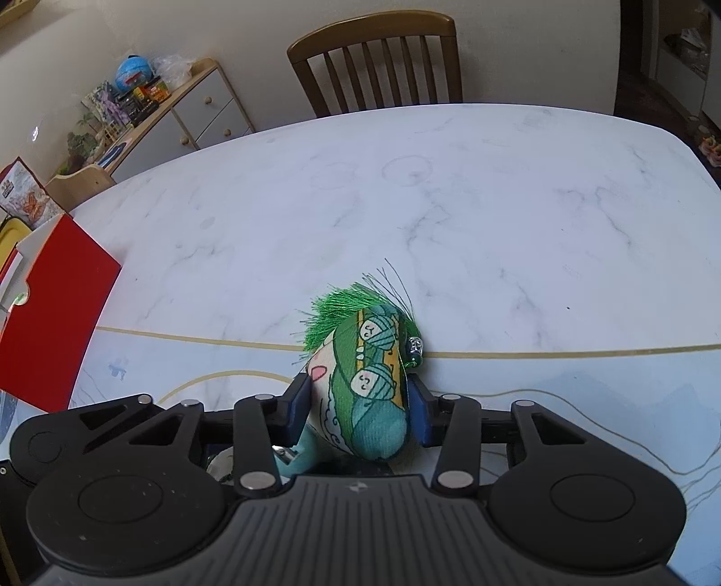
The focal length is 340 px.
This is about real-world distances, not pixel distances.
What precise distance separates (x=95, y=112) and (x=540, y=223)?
3.802 feet

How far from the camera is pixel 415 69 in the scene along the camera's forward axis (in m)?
0.763

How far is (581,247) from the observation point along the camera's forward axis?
19.6 centimetres

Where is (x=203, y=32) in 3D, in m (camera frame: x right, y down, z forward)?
(-0.495, -0.866, 0.740)

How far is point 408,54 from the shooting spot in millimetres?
716

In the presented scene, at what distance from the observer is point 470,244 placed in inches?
8.79

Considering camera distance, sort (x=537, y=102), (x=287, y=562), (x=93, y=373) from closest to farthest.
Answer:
(x=287, y=562), (x=93, y=373), (x=537, y=102)

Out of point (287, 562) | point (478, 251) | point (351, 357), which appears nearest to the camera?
point (287, 562)

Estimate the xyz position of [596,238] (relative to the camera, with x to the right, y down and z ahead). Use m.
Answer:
(0.173, -0.045, 0.195)

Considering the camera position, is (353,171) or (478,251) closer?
(478,251)

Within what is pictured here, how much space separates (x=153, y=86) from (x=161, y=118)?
0.201 meters

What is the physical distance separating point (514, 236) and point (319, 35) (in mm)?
829

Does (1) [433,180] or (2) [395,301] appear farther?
(1) [433,180]

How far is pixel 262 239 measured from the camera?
11.27 inches

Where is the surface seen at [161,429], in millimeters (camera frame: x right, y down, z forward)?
(-52, 34, 75)

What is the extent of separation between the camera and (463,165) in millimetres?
268

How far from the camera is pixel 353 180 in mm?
294

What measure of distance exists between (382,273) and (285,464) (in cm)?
14.1

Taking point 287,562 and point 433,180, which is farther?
point 433,180

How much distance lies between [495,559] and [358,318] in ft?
0.387

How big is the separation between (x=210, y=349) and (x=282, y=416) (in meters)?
0.167

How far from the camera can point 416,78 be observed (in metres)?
0.788

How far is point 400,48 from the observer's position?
2.363 ft
